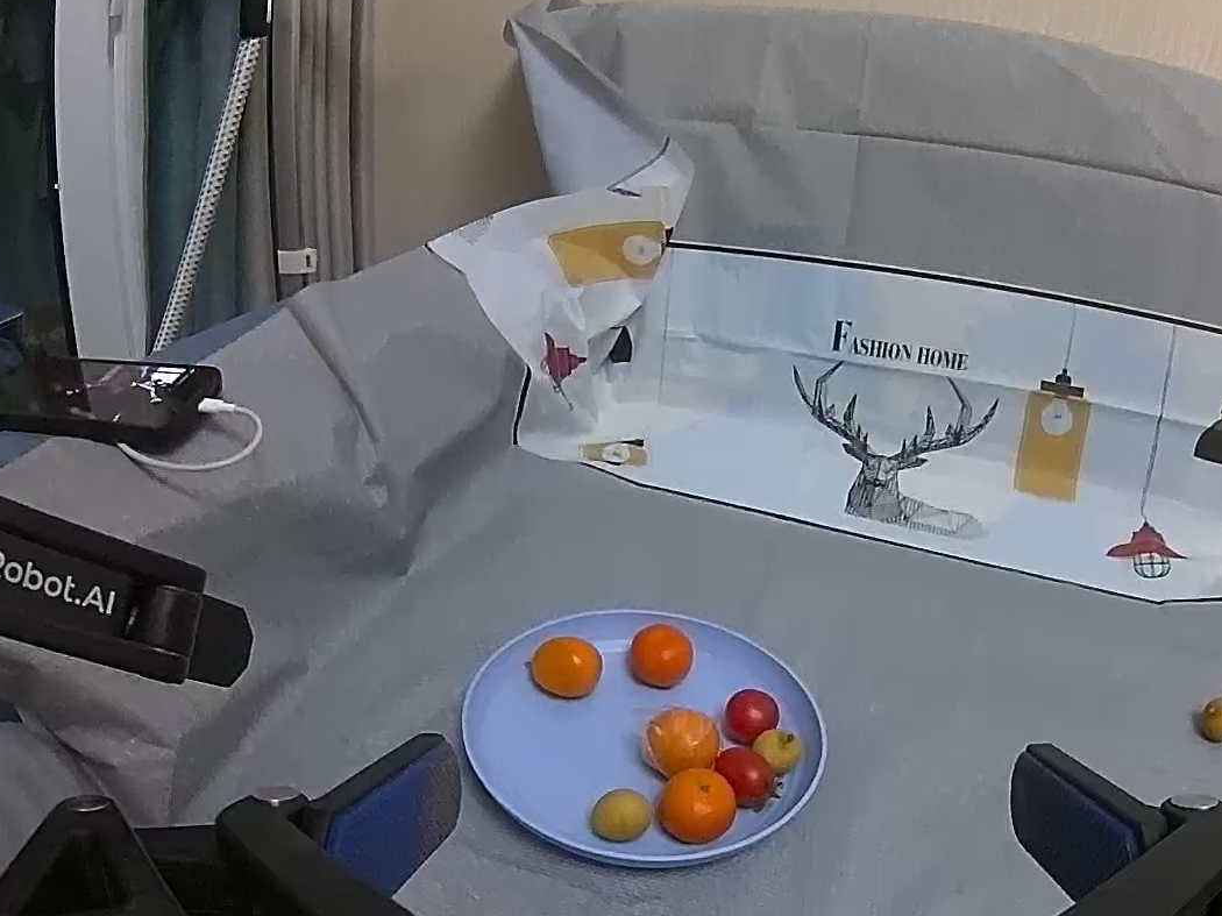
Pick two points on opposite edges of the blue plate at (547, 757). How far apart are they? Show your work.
Physical size: about 19.4 cm
Edges: (461, 726), (825, 753)
Size in the image = sqrt((825 - 461)^2 + (753 - 726)^2) = 365 px
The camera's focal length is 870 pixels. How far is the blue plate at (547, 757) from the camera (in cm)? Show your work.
Distance from the camera = focal length * physical size / size in the image = 870 * 19.4 / 365 = 46.2 cm
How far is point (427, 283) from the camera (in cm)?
60.9
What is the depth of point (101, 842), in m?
0.07
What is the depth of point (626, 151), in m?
0.76
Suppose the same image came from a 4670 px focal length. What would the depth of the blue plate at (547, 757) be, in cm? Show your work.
Distance from the camera = focal length * physical size / size in the image = 4670 * 19.4 / 365 = 248.2 cm
